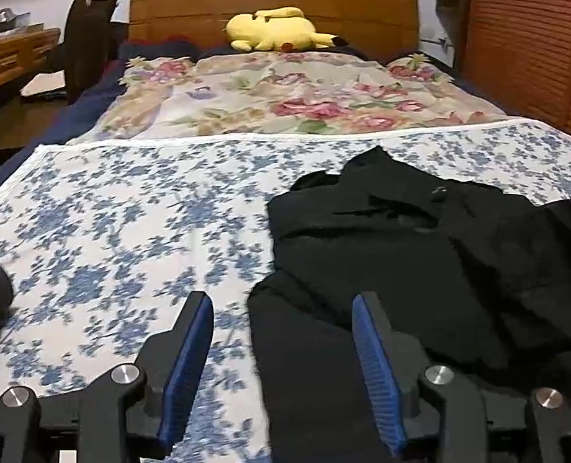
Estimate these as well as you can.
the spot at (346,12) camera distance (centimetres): 156.3
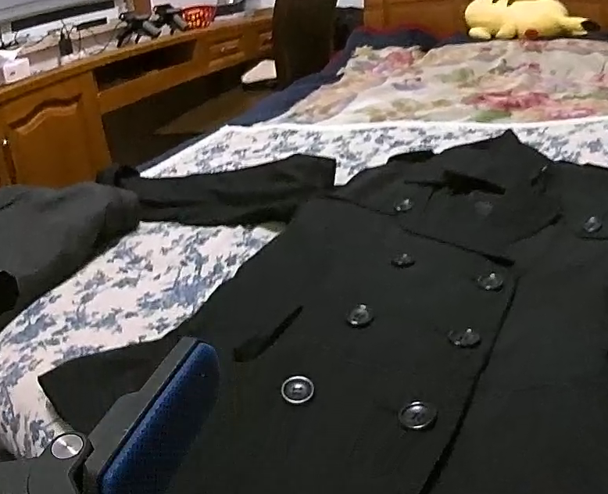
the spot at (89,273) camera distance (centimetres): 56.4
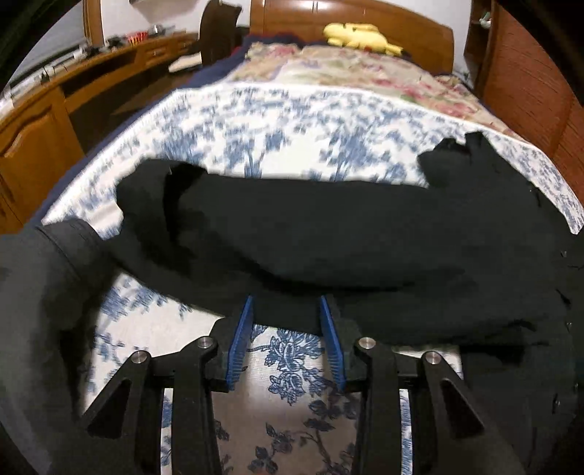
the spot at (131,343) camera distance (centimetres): 10.2
